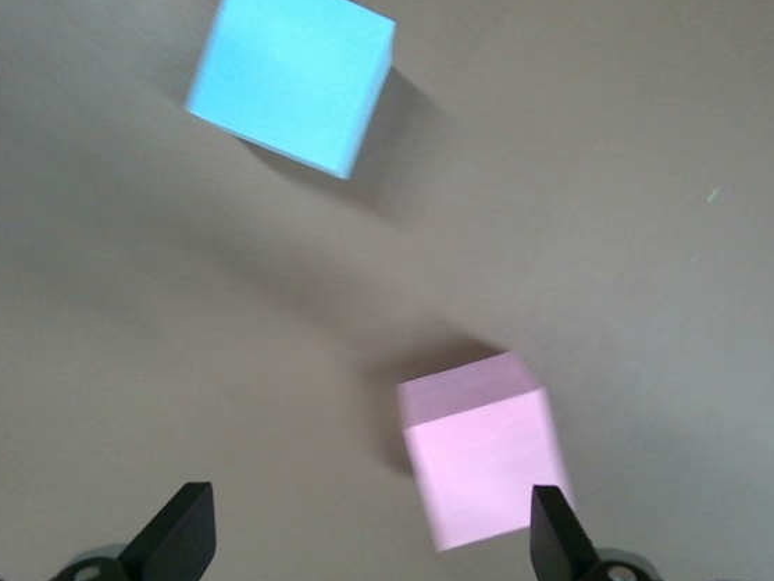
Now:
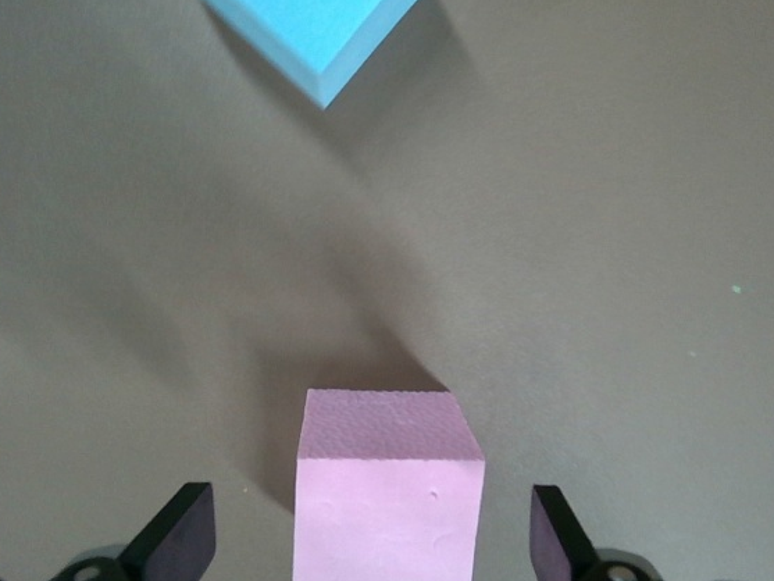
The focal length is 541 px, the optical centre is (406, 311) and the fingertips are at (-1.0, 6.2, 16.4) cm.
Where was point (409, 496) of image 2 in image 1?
[493, 432]
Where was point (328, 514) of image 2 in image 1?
[439, 462]
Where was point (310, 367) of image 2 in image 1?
[396, 367]
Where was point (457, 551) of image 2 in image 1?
[543, 461]
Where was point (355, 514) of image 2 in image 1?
[459, 457]
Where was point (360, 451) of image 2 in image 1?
[447, 411]
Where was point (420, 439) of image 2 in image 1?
[490, 391]
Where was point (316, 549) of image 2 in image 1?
[439, 489]
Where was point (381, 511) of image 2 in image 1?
[476, 448]
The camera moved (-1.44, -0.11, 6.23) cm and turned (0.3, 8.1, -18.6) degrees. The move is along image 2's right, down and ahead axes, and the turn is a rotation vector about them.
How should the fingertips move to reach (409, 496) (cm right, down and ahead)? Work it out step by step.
In image 1: (493, 432)
Lens distortion: small
Corrected for the turn = (493, 432) rotated by (-0.3, -8.1, 18.6) degrees = (374, 443)
Parallax in y = 443 - 496 = -53 px
Pixels from centre = 443 - 311 = 132 px
Depth = (focal length × move down - pixels from centre × move ahead) / parallax = (541 × (-0.11) - 132 × 6.23) / (-53) = (-59.51 - 822.36) / (-53) = -881.87 / (-53) = 16.6 cm
Right of the camera = (x - centre x) × depth / focal length = (409 - 406) × 16.6 / 541 = 0.1 cm
Down from the camera = (y - centre y) × depth / focal length = (496 - 311) × 16.6 / 541 = 5.7 cm
Offset = (right, down, depth) - fingertips = (0.1, 5.7, 16.6) - (-1.0, 6.2, 16.4) = (1.1, -0.5, 0.2) cm
Between the fingers? yes
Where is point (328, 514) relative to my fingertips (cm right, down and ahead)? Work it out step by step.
In image 1: (439, 462)
Lens distortion: small
Corrected for the turn = (439, 462) rotated by (-0.3, -8.1, 18.6) degrees = (313, 456)
Parallax in y = 456 - 514 = -58 px
Pixels from centre = 456 - 311 = 145 px
Depth = (focal length × move down - pixels from centre × move ahead) / parallax = (541 × (-0.11) - 145 × 6.23) / (-58) = (-59.51 - 903.35) / (-58) = -962.86 / (-58) = 16.6 cm
Right of the camera = (x - centre x) × depth / focal length = (328 - 406) × 16.6 / 541 = -2.4 cm
Down from the camera = (y - centre y) × depth / focal length = (514 - 311) × 16.6 / 541 = 6.2 cm
Offset = (right, down, depth) - fingertips = (-2.4, 6.2, 16.6) - (-1.0, 6.2, 16.4) = (-1.4, 0.0, 0.2) cm
Between the fingers? yes
